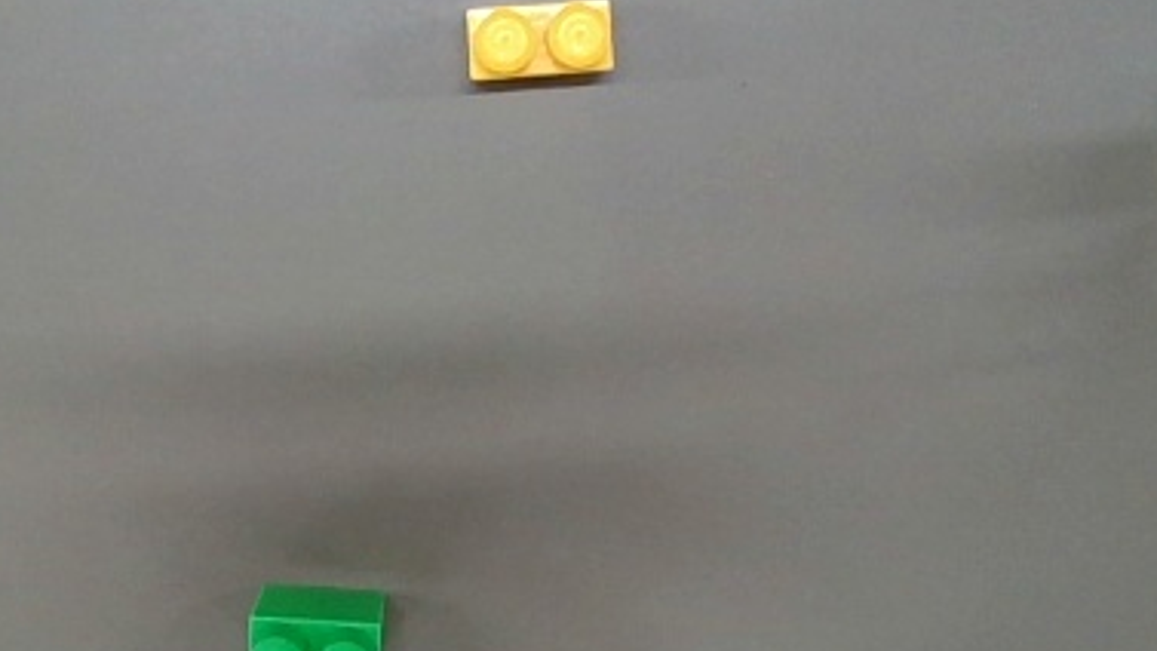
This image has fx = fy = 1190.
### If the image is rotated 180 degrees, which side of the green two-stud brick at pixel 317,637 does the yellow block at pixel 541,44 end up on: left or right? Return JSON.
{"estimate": "left"}

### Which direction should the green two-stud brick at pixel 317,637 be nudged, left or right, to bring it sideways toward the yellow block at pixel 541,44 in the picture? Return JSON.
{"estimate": "right"}

